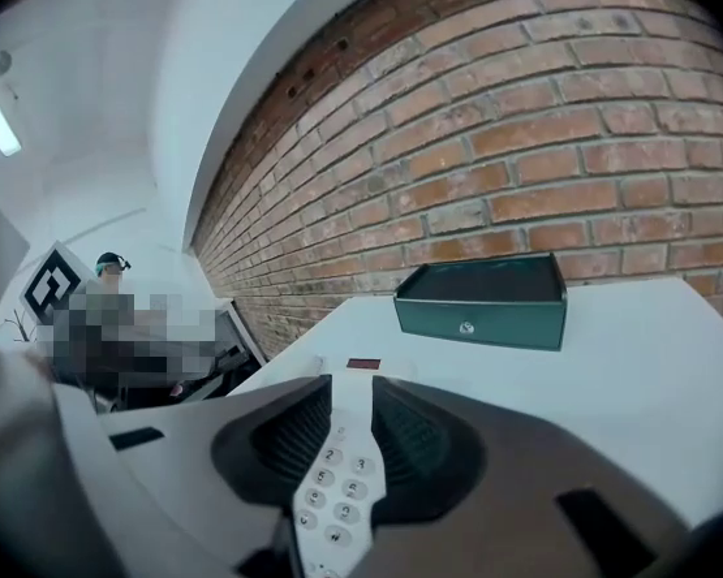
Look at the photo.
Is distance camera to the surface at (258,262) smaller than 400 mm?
nope
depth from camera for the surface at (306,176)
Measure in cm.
around 49.7 cm
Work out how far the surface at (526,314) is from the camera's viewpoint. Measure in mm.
around 196 mm
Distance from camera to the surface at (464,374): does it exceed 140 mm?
yep
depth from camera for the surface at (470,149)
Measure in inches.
around 10.7 in
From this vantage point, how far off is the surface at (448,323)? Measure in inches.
around 10.8 in
